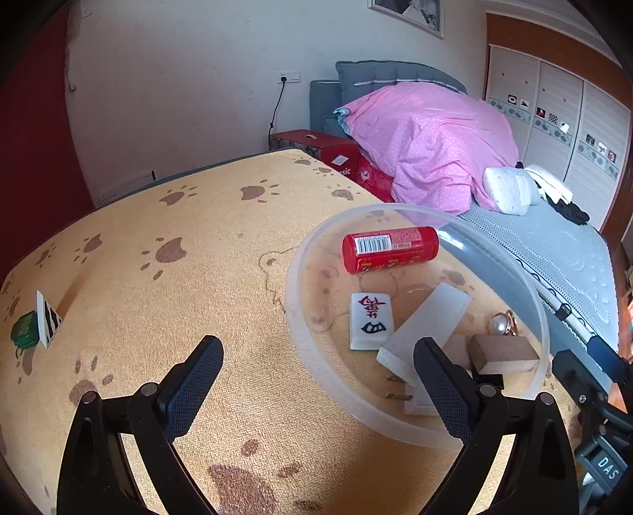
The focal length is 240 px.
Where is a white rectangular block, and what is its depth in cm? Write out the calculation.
Position in the image: (372, 328)
Endpoints: (349, 321), (393, 321)
Span in pixels = 393 − 349 = 44 px
Actual span ≈ 3.0 cm
Depth = focal length × actual span ÷ span in pixels = 240 × 3.0 ÷ 44 = 16.4 cm
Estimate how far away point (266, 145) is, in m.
1.426
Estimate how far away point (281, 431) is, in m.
0.121
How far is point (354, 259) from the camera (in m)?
0.201
